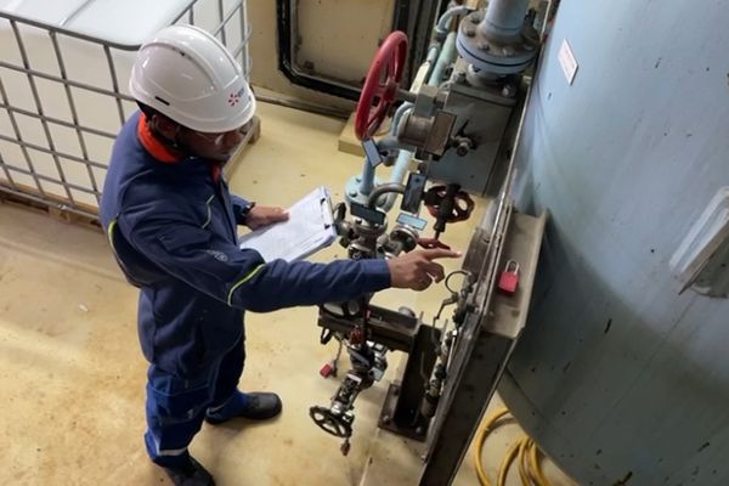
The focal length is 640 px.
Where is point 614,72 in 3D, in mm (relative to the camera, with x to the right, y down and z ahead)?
(278, -190, 714)

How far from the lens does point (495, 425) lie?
64.9 inches

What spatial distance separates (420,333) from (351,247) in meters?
0.23

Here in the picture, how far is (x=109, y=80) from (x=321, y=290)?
985 millimetres

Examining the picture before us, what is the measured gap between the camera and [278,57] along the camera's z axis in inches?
96.6

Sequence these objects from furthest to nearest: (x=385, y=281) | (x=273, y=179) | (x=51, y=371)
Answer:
(x=273, y=179) > (x=51, y=371) > (x=385, y=281)

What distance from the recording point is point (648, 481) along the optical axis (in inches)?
37.3

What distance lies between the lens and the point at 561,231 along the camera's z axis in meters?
0.87

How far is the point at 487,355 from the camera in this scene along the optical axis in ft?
2.72

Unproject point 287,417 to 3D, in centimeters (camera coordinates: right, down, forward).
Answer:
(-20, 44, 163)

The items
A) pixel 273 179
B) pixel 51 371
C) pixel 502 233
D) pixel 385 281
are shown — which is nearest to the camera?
pixel 502 233

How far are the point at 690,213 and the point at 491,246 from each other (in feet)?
0.93

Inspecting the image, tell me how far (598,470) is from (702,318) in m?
0.40

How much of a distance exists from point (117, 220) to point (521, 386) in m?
0.71

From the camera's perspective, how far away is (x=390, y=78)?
1.16 metres

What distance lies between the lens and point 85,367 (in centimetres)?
167

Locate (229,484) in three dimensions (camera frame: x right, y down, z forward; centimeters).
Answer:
(-32, 57, 151)

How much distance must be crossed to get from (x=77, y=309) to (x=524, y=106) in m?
1.34

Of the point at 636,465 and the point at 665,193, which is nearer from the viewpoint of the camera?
the point at 665,193

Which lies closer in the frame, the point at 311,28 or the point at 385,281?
the point at 385,281

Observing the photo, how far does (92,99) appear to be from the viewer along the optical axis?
1703 millimetres

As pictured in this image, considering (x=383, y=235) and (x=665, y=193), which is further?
(x=383, y=235)

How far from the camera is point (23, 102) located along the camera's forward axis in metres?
1.74
